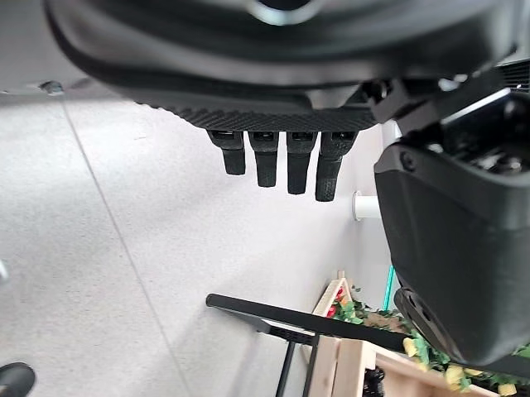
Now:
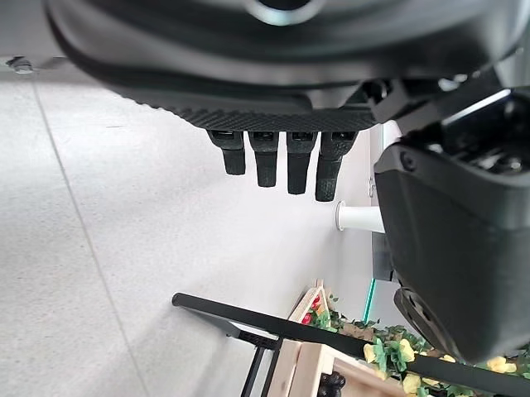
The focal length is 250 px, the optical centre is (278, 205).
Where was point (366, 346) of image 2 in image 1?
[406, 340]
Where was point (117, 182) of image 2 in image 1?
[147, 192]
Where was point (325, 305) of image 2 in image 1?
[348, 296]
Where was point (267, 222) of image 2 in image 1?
[288, 218]
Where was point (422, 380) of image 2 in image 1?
[465, 370]
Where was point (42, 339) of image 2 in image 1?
[92, 347]
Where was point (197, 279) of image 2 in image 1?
[226, 280]
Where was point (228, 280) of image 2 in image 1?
[254, 278]
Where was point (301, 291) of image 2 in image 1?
[323, 284]
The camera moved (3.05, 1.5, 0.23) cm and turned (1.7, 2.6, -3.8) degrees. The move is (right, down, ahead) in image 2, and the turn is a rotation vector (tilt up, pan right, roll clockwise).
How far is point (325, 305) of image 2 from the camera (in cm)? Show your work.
In image 1: (348, 296)
Lens distortion: small
Corrected for the turn = (348, 296) rotated by (-1.7, -2.6, 3.8) degrees = (330, 308)
Disparity in x = 330 - 325 = 5 px, too small to triangulate
Depth ≈ 127.3 cm
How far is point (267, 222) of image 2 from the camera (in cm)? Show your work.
In image 1: (288, 218)
Lens distortion: small
Corrected for the turn = (288, 218) rotated by (-1.7, -2.6, 3.8) degrees = (276, 226)
Disparity in x = 276 - 267 = 9 px, too small to triangulate
Depth ≈ 100.1 cm
